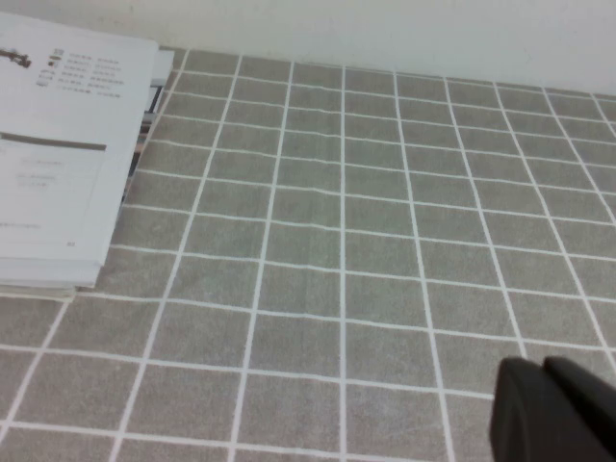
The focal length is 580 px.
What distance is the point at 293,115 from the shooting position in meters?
0.483

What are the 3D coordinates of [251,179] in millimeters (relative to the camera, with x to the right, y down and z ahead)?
(-39, -46, 411)

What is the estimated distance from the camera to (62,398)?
0.880 feet

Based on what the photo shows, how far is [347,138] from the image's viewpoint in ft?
1.536

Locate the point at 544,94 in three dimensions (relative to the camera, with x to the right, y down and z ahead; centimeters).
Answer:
(23.1, -14.5, 57.3)

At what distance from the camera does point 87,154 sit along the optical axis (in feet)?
1.255

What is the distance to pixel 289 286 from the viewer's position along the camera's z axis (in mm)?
340

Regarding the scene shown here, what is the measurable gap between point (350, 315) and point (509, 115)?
30.3 cm

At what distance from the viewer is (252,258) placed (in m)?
0.352

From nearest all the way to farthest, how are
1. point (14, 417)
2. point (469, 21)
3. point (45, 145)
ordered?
point (14, 417) → point (45, 145) → point (469, 21)

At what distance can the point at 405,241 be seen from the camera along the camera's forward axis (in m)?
0.384

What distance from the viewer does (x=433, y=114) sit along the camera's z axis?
516 mm

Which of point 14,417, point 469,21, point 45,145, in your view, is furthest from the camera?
point 469,21

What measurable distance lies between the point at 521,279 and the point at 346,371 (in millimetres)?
141

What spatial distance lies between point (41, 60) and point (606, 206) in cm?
44.6

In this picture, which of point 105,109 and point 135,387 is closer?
point 135,387

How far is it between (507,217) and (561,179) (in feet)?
0.264

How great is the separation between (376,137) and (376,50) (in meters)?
0.126

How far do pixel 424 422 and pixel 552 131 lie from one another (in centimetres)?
34.1

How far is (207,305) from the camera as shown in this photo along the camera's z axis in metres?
0.320

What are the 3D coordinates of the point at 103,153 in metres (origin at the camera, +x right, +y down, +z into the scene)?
(-0.134, -0.060, 0.387)

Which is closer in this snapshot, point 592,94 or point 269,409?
point 269,409
